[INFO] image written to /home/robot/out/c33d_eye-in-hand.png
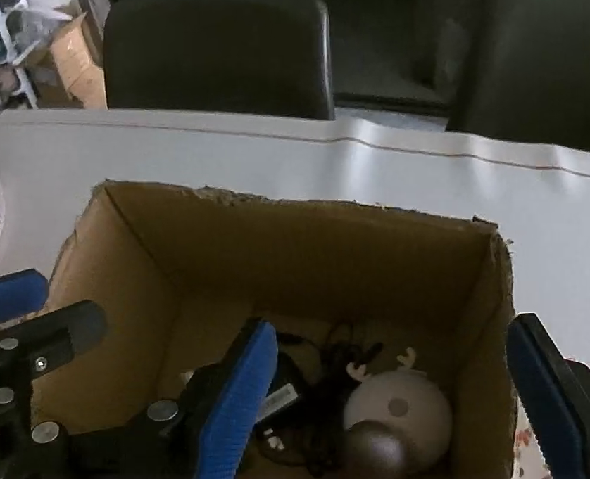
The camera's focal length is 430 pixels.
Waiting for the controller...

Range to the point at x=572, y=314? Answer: Approx. 0.30 meters.
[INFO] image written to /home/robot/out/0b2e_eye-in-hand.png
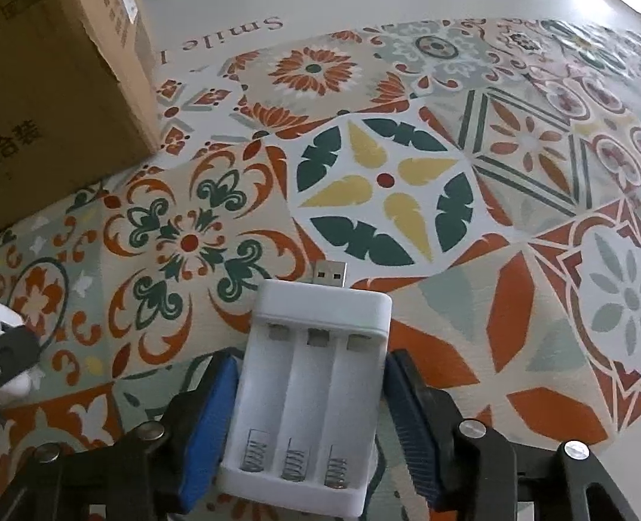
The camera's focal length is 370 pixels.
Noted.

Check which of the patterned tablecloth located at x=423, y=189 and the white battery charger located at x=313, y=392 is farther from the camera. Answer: The patterned tablecloth.
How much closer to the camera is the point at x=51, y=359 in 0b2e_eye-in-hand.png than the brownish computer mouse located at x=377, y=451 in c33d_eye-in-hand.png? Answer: 0.08 meters.
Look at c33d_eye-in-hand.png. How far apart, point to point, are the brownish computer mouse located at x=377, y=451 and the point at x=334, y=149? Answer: Approx. 0.32 meters.
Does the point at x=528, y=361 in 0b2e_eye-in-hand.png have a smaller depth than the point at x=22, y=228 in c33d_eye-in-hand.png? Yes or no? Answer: Yes.
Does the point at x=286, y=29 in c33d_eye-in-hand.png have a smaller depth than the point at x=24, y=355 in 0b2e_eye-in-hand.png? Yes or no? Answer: No.
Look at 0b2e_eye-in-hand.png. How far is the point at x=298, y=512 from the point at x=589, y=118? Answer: Approx. 0.27 meters.
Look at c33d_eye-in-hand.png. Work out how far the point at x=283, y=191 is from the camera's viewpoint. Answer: Approx. 0.43 meters.
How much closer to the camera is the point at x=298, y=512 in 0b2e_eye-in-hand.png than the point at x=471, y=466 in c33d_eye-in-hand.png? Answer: 0.08 meters.
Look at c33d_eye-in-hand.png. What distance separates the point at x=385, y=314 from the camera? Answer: Approx. 0.29 meters.
